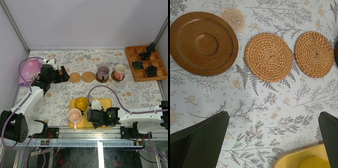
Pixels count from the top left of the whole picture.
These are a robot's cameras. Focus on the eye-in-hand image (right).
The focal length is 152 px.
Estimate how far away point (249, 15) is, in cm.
29.4
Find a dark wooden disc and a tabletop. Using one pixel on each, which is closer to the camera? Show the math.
Dark wooden disc: pixel (202, 42), depth ≈ 25.4 cm
Tabletop: pixel (268, 116), depth ≈ 30.0 cm
Depths: 25.4 < 30.0
Closer to the camera: dark wooden disc
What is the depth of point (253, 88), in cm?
29.1
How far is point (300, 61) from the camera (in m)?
0.33
